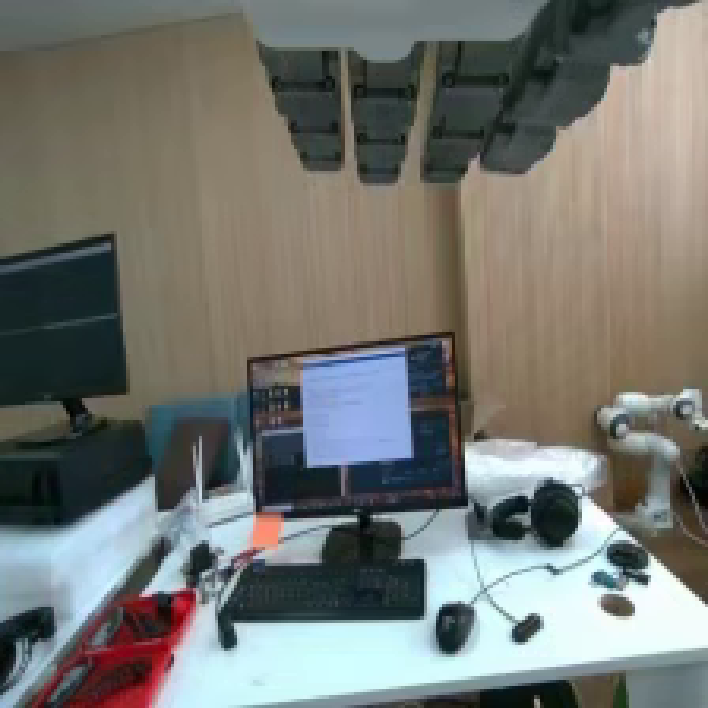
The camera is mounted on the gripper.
The camera is separated from the monitor by 1.088 meters.
The estimate for the length of the monitor is 0.530 meters.
